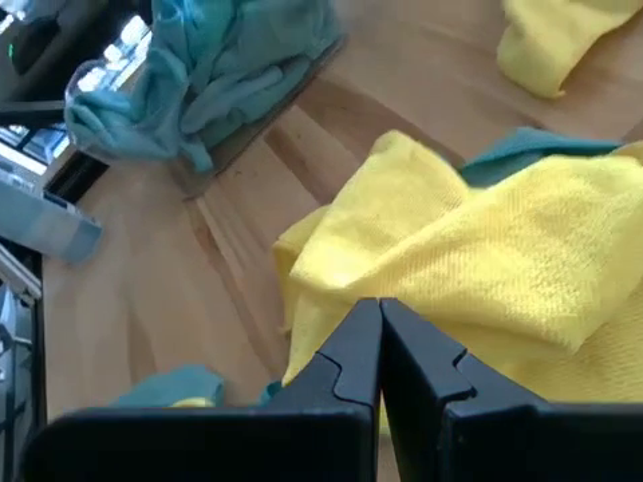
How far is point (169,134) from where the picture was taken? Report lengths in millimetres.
402 millimetres.
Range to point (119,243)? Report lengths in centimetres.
47.4 centimetres.
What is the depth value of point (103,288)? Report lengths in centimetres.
44.9 centimetres.
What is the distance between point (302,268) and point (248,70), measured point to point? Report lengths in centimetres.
24.2 centimetres.
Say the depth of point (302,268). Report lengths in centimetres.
21.4 centimetres.
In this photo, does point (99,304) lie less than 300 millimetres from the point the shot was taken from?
No.
